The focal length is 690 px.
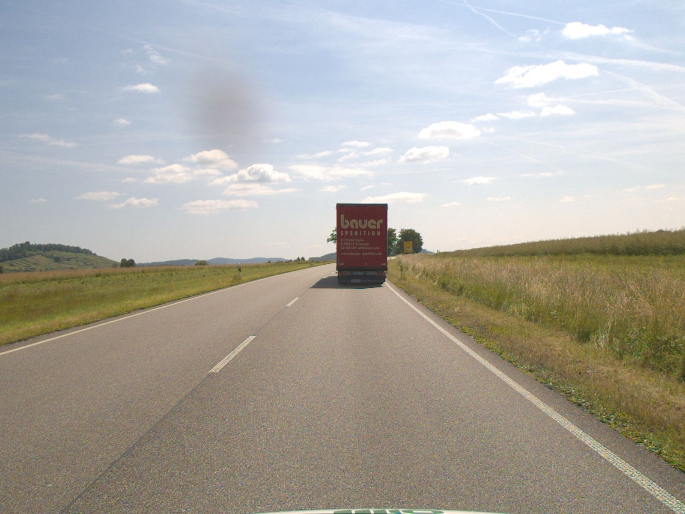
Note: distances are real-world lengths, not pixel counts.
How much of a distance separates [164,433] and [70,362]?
518 cm

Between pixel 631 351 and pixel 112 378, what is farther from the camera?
pixel 631 351

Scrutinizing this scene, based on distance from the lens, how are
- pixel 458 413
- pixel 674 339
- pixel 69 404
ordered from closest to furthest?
pixel 458 413
pixel 69 404
pixel 674 339

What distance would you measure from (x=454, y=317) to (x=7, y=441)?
13198 mm

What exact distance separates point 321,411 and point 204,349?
203 inches

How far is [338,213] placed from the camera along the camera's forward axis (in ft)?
110

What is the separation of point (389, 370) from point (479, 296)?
1456cm

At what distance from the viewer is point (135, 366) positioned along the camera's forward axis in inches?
388

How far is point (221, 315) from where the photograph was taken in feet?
59.8

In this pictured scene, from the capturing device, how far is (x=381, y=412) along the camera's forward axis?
6.85 metres

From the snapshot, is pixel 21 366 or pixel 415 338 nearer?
pixel 21 366

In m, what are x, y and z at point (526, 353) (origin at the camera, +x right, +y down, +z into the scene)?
(2.86, 1.42, 10.71)

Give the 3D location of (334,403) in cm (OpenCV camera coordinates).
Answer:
(-8, 146, 721)

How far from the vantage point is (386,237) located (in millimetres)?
33742

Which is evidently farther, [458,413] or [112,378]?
[112,378]

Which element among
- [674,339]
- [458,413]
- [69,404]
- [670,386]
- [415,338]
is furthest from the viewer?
[415,338]

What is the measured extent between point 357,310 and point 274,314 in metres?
2.56

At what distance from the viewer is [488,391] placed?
8.01 metres

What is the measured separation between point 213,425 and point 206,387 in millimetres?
1732

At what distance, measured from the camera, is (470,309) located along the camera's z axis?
1929 cm

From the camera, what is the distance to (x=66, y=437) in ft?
19.6

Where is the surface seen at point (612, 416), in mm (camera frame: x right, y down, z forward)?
(2675, 1502, 6824)

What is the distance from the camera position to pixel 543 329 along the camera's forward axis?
14.5m
